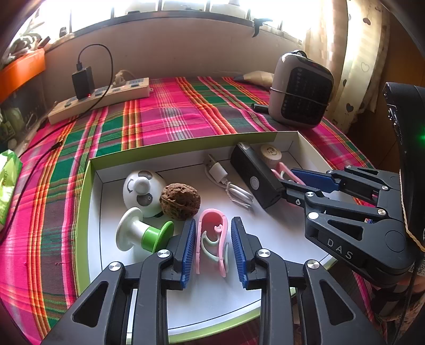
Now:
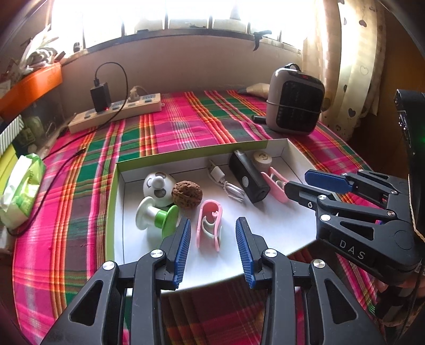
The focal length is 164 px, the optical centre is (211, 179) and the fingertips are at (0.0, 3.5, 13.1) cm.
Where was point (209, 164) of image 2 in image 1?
[207, 159]
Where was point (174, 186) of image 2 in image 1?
[163, 190]
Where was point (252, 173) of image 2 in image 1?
[263, 172]
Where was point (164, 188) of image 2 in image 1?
[149, 193]
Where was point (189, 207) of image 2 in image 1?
[183, 218]
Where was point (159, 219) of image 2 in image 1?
[148, 240]
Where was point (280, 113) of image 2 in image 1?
[285, 102]
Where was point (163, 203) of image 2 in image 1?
[149, 213]
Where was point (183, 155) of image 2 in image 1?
[175, 148]
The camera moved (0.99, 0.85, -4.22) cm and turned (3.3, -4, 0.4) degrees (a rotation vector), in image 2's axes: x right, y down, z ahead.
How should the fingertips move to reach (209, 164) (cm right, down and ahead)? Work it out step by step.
Match in image 1: (207, 159)
Lens distortion: small
Without the rotation = (207, 159) rotated by (-3.3, 4, -0.4) degrees = (218, 169)
Shift in x = 218 − 209 = 9 px, too small to triangulate
Estimated depth ≈ 20.8 cm
Right of the camera = (x − centre x) × depth / focal length = (209 − 211) × 20.8 / 164 = -0.3 cm
Down from the camera = (y − centre y) × depth / focal length = (164 − 179) × 20.8 / 164 = -1.9 cm
From the fingertips = (right, down, depth) − fingertips = (-0.3, -1.9, 20.8) − (0.0, 3.5, 13.1) = (-0.3, -5.4, 7.7) cm
Between the fingers? no
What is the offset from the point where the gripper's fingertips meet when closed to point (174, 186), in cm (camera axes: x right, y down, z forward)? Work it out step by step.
Match in image 1: (163, 190)
Lens distortion: small
Without the rotation = (163, 190) rotated by (-3.3, 4, -0.4) degrees = (175, 200)
Shift in y = 200 − 186 = 14 px
Pixels from centre = 200 − 179 = 21 px
Depth = (focal length × move down − pixels from centre × move ahead) / shift = (164 × 0.85 − 21 × (-4.22)) / 14 = (139.4 − (-88.62)) / 14 = 228.02 / 14 = 16.3 cm
Right of the camera = (x − centre x) × depth / focal length = (174 − 211) × 16.3 / 164 = -3.7 cm
Down from the camera = (y − centre y) × depth / focal length = (186 − 179) × 16.3 / 164 = 0.7 cm
From the fingertips = (right, down, depth) − fingertips = (-3.7, 0.7, 16.3) − (0.0, 3.5, 13.1) = (-3.7, -2.8, 3.2) cm
Between the fingers? no
